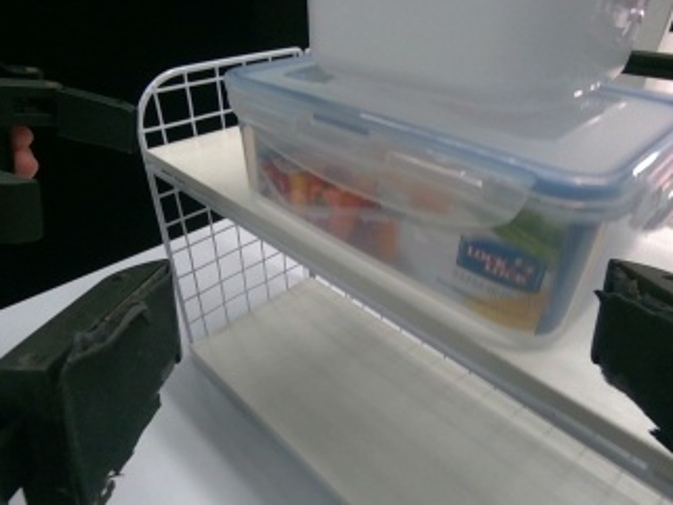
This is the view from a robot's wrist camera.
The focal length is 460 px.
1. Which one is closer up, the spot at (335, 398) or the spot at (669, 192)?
the spot at (669, 192)
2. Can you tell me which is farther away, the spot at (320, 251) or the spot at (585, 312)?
the spot at (320, 251)
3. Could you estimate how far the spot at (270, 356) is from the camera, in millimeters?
about 413 mm
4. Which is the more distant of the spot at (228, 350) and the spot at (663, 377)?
the spot at (228, 350)
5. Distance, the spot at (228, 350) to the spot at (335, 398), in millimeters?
about 113 mm
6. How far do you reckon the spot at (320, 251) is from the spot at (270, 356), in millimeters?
about 224 mm
